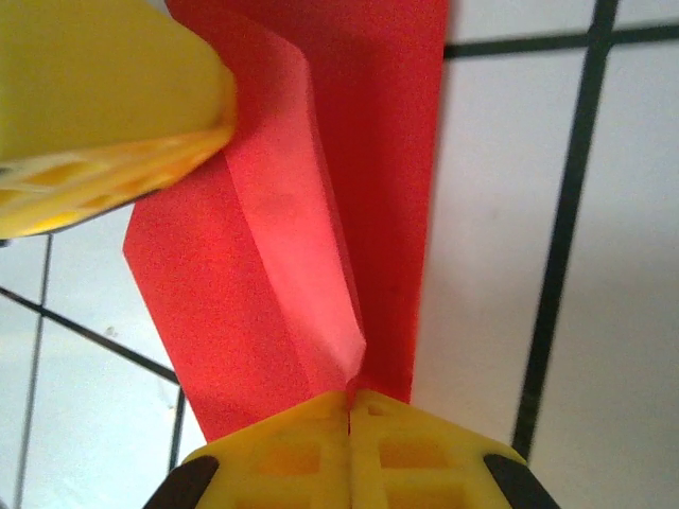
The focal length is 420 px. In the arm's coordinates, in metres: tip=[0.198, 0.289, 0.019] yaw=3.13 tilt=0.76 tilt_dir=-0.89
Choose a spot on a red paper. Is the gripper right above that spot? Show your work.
Red paper: pixel (237, 259)
Where the gripper would land: (369, 403)
Offset right in the picture ≈ -0.039 m
Offset up in the picture ≈ 0.038 m
Picture right, in the arm's axes = (cos(yaw), sin(yaw)) = (cos(3.13), sin(3.13)) = (-1.000, 0.012)
Picture up, in the arm's axes = (-sin(yaw), cos(yaw)) = (-0.012, -1.000)
Move = offset right × picture right + offset up × picture up = -0.039 × (-1.000, 0.012) + 0.038 × (-0.012, -1.000) = (0.039, -0.038) m
Target = tip + move = (0.198, 0.289) + (0.039, -0.038) = (0.237, 0.251) m
Length of the move = √(0.039² + (-0.038)²) = 0.054 m
Lined up (within 0.02 m)? 0.054 ≥ 0.02, so no
